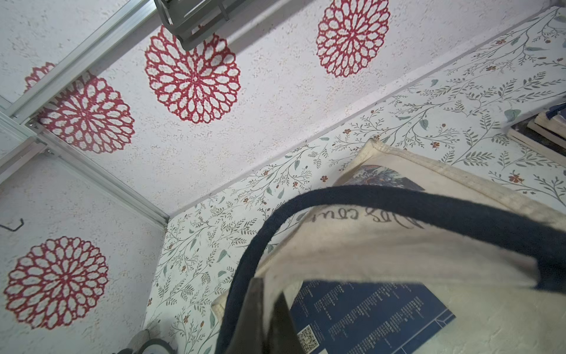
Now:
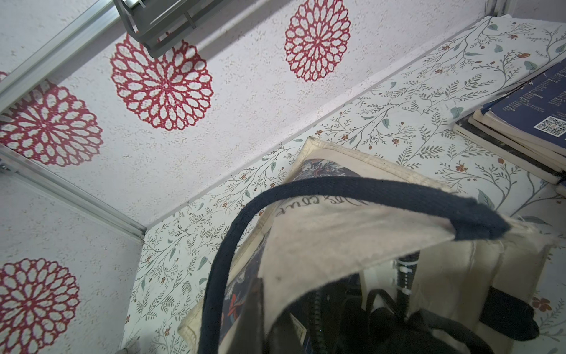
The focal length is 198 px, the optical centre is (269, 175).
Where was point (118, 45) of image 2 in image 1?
[152, 38]
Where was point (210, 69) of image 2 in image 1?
[238, 63]
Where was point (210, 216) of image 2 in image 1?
[231, 211]
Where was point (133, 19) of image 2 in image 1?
[168, 12]
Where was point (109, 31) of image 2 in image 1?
[145, 24]
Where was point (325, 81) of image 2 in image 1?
[356, 78]
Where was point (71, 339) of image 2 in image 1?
[100, 315]
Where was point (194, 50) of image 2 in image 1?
[224, 43]
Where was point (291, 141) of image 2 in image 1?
[316, 139]
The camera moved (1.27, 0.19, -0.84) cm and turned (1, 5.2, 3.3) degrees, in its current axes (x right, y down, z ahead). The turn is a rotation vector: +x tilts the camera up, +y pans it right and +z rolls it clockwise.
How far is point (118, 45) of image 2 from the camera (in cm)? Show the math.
Same point in image 1: (152, 38)
Lens distortion: small, but non-square pixels can throw off triangulation
Depth by eye ≈ 38.0 cm
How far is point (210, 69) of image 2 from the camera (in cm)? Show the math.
Same point in image 1: (238, 63)
Lens distortion: small, but non-square pixels can throw off triangulation
Depth by eye ≈ 45.1 cm
